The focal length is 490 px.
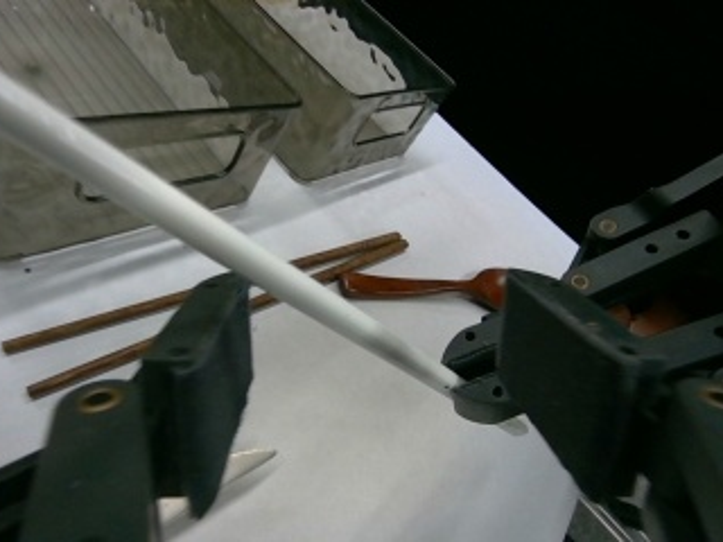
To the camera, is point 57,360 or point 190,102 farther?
point 190,102

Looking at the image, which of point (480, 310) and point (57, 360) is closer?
point (57, 360)

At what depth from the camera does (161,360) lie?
0.213ft

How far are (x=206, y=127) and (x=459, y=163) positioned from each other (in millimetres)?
331

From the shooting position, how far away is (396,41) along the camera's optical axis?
428 mm

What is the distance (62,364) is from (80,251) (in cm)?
5.9

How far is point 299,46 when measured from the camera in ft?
1.000

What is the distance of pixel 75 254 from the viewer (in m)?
0.220

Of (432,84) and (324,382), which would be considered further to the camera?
(432,84)

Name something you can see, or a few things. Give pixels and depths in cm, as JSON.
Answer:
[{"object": "brown chopsticks", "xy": [147, 308], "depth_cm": 22.1}]

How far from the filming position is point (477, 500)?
10.05 inches

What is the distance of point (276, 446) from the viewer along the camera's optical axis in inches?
8.47

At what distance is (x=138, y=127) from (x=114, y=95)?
140mm

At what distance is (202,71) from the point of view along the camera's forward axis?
0.298 m

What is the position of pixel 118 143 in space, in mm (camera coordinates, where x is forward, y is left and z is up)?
(189, 97, 51)

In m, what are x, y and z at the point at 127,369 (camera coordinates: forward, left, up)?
(0.201, 0.099, -0.042)

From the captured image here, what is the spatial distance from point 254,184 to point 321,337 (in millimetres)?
101

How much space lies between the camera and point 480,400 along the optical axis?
0.450ft
